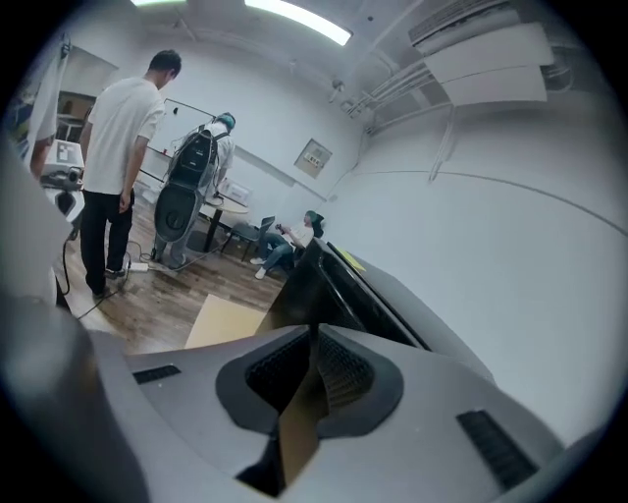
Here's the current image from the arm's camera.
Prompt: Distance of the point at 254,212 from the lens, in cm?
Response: Approx. 255.8 cm

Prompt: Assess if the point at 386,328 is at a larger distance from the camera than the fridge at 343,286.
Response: No

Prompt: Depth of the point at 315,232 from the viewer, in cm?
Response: Approx. 247.8 cm

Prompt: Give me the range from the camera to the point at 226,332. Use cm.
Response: Approx. 46.0 cm

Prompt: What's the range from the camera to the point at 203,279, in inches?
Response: Approx. 55.7 in

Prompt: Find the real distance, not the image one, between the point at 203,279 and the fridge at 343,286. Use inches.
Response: Approx. 71.4 in

